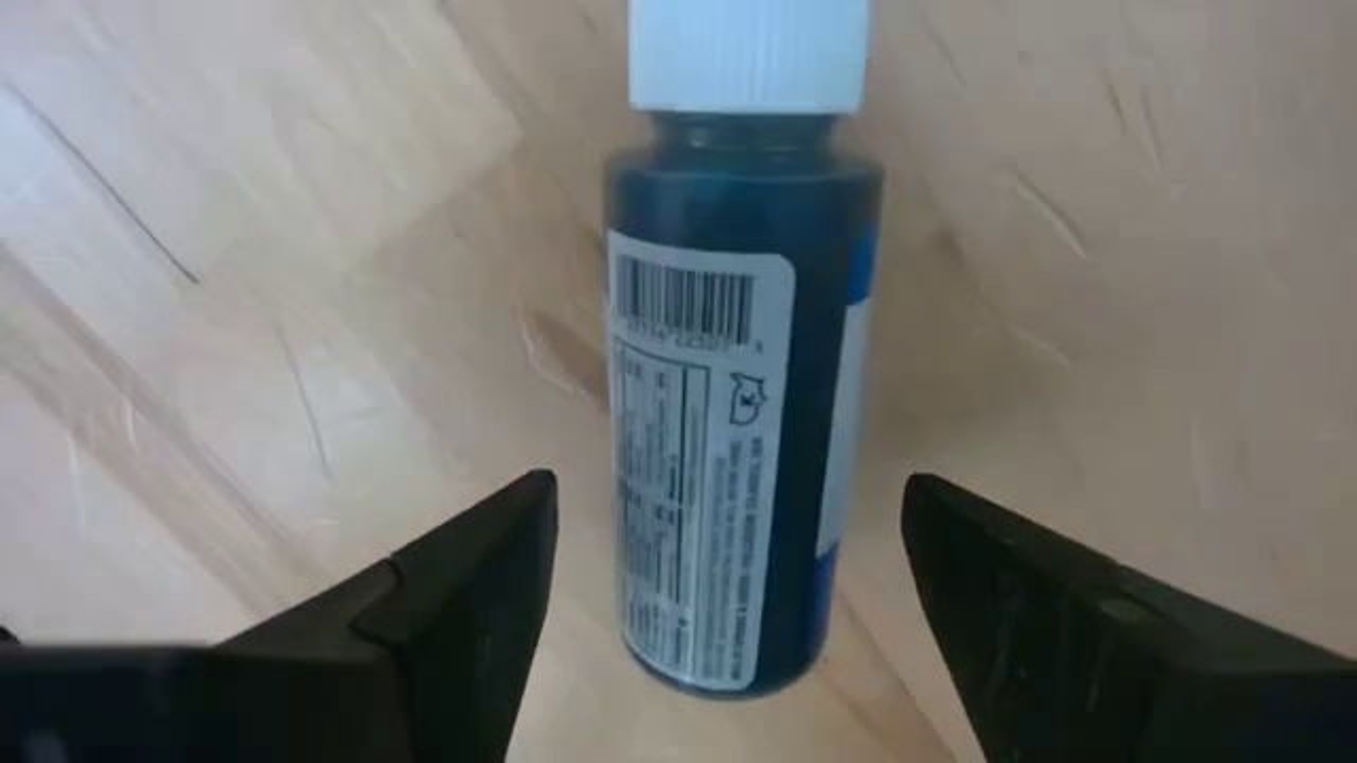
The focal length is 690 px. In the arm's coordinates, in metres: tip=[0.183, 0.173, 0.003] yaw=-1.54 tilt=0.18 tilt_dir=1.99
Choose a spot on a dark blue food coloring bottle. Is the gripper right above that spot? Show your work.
Dark blue food coloring bottle: pixel (730, 424)
Spot straight below the gripper: (742, 494)
Offset right in the picture ≈ 0.000 m
Offset up in the picture ≈ 0.024 m
Picture right, in the arm's axes = (cos(yaw), sin(yaw)) = (cos(-1.54), sin(-1.54)) = (0.031, -1.000)
Picture up, in the arm's axes = (-sin(yaw), cos(yaw)) = (1.000, 0.031)
Move = offset right * picture right + offset up * picture up = 0.000 * (0.031, -1.000) + 0.024 * (1.000, 0.031) = (0.024, 0.001) m
Target = tip + move = (0.183, 0.173) + (0.024, 0.001) = (0.207, 0.174) m
Length of the move = sqrt(0.024^2 + 0.001^2) = 0.024 m
Lined up (within 0.02 m)? 0.024 >= 0.02, so no
